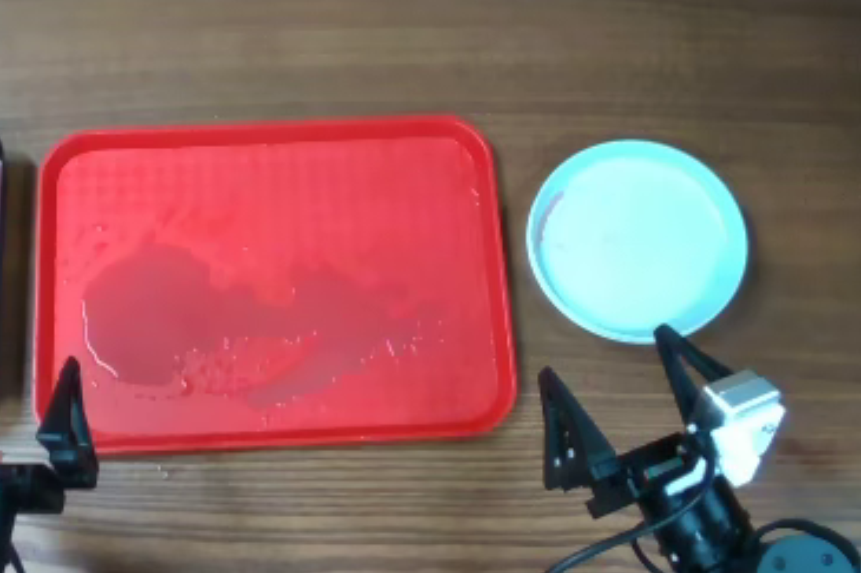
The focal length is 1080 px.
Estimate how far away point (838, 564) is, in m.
0.59
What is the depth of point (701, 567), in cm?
67.8
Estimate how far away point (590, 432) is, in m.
0.68
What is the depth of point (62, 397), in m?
0.71
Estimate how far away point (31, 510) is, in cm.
73.1
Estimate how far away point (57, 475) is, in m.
0.73
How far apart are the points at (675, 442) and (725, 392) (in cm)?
6.3
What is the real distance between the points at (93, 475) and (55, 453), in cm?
3.7
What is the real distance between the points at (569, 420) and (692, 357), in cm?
10.8
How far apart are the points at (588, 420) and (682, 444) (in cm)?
6.0
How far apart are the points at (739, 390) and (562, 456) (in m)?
0.12
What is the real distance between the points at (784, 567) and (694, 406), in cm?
17.9
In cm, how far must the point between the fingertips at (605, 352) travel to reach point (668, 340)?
4.9
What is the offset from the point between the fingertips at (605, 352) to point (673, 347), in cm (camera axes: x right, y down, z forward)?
4.9, -0.3, 0.8
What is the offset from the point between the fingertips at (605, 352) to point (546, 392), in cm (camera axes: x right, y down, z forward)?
-4.4, 2.6, -1.7
